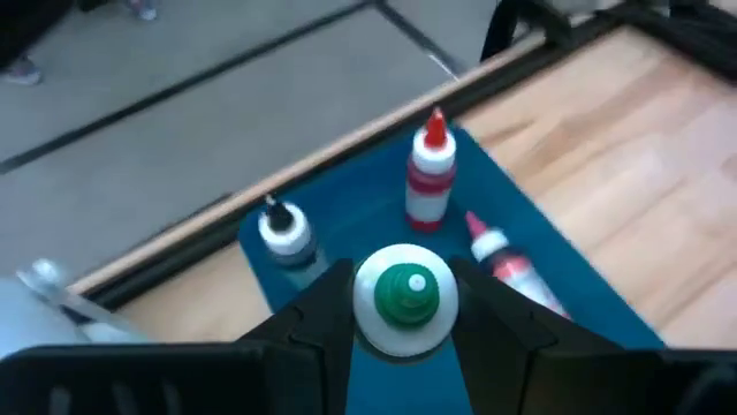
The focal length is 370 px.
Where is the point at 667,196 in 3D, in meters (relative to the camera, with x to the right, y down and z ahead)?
(0.262, -0.014, 0.326)

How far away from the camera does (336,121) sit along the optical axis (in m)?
1.512

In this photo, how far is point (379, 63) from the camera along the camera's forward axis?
166.3 centimetres

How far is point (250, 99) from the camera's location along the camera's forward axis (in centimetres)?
161.1

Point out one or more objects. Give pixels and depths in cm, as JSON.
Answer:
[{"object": "dark-topped bottle", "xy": [282, 231], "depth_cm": 21.7}]

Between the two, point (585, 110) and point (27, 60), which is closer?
point (585, 110)

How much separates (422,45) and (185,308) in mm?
1685

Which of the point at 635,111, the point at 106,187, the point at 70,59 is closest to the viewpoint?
the point at 635,111

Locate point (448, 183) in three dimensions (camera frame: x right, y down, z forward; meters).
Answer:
(0.054, -0.020, 0.261)

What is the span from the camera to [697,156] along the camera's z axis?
346 mm

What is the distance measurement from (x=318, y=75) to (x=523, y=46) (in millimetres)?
1372

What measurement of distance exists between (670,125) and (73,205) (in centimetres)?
177.1

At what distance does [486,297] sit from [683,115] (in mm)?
429

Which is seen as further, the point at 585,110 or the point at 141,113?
the point at 141,113

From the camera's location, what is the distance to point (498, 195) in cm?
28.0

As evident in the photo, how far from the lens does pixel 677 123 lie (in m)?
0.366

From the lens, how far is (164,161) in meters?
1.476

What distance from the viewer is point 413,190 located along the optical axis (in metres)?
0.273
